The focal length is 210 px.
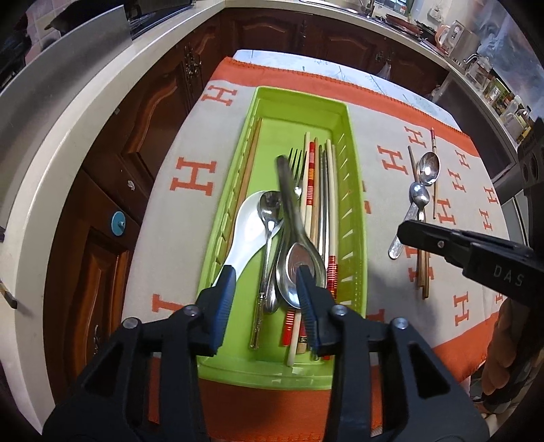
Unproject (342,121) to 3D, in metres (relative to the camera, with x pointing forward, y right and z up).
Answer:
(0.231, 0.094, 0.117)

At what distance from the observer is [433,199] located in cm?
23.5

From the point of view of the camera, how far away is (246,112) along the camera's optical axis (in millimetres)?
263

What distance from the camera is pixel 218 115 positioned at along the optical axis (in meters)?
0.254

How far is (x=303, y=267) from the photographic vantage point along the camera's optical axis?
0.117 meters

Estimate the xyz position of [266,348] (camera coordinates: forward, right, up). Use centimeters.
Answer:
(14.9, 0.0, -11.0)

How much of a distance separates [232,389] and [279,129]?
0.288m

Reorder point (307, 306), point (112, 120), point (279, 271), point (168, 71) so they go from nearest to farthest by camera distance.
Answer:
point (307, 306) → point (279, 271) → point (112, 120) → point (168, 71)

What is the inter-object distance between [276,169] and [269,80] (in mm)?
195

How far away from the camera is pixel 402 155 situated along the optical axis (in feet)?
0.861

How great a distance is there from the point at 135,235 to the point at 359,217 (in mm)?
334

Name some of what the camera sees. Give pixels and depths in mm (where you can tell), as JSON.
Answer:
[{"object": "green tray", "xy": [340, 105], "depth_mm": 224}, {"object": "fork", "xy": [296, 170], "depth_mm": 223}, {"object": "white ceramic spoon", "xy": [248, 224], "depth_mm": 182}, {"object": "large steel spoon", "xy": [300, 261]}]

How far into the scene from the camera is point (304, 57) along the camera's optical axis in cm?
38.8

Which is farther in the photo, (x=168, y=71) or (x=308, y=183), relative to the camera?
(x=168, y=71)

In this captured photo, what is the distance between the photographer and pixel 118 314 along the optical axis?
0.762 feet

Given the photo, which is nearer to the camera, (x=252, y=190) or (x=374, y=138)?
(x=252, y=190)

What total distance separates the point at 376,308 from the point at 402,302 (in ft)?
0.115

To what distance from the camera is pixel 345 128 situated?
218mm
